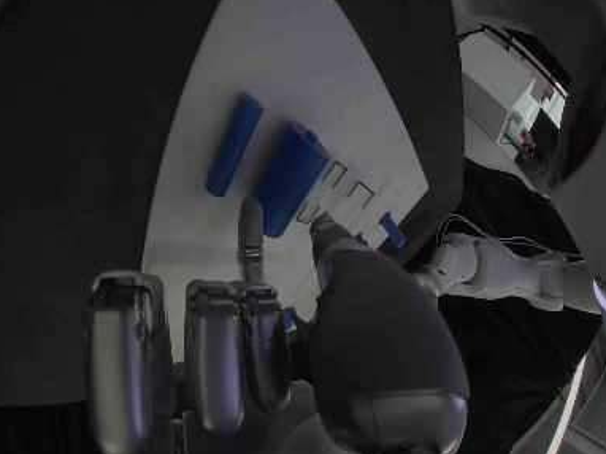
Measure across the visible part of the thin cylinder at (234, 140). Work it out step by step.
Physical size ≈ 5.1 cm
Edge pixels: (210, 193), (253, 99)
Size in pixels = √((253 - 210)² + (193 - 99)²) = 103 px
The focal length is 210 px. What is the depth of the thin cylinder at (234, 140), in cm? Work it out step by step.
Depth = focal length · physical size / size in pixels = 210 · 5.1 / 103 = 10.4 cm
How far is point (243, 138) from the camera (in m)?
0.106
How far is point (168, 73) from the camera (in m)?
0.079
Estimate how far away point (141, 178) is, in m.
0.106
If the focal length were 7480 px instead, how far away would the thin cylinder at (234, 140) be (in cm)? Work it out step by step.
Depth = focal length · physical size / size in pixels = 7480 · 5.1 / 103 = 370.4 cm
